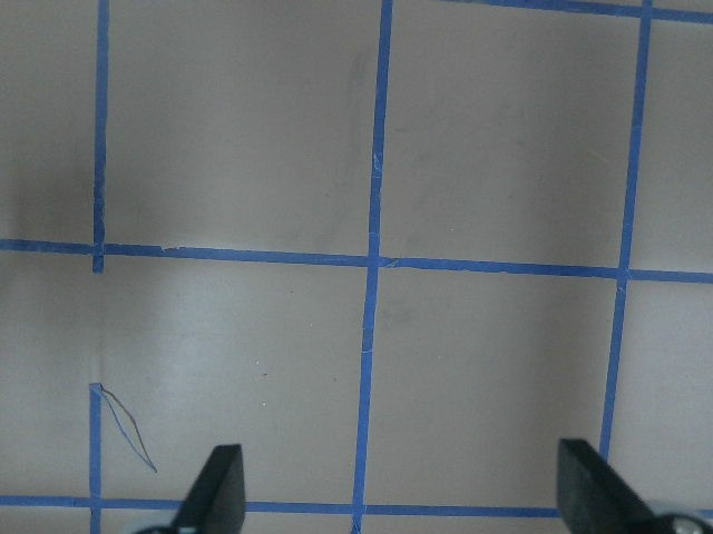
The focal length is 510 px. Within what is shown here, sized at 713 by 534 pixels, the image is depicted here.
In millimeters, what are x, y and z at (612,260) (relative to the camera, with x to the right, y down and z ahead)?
(237, -2, 490)

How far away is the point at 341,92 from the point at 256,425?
0.317 meters

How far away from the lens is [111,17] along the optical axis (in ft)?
1.451

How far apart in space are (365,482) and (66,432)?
0.284 metres

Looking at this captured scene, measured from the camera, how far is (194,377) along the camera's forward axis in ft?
1.565

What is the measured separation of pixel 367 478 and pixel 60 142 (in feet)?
1.365

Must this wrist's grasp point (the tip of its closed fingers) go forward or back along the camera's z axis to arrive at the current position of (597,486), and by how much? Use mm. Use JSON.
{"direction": "back", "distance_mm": 39}

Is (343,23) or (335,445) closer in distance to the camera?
(343,23)

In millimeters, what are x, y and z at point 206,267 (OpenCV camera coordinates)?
(-142, 4, 468)

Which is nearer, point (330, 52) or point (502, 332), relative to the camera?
point (330, 52)

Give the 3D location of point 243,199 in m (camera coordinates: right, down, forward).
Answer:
(-0.108, -0.058, 0.464)

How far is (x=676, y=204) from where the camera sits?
1.602 ft

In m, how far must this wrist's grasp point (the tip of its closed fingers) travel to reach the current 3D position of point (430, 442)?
0.359

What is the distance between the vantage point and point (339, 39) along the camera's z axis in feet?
1.494

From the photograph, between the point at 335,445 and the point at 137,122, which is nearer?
the point at 137,122

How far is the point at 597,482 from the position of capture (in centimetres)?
12.1

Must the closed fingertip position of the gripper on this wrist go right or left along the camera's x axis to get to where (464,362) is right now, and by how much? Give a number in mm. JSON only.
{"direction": "right", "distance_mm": 85}

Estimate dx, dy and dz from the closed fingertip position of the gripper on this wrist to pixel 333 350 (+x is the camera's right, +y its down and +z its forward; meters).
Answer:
(-0.039, 0.022, 0.323)

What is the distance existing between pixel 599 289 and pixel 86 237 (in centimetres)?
47.7

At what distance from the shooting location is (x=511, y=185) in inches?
18.79

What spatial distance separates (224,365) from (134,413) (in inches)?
3.73

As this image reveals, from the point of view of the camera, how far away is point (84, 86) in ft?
1.465

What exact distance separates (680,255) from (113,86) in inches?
21.45

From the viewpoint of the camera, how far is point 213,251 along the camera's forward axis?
0.467 m

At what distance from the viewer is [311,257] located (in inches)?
18.62
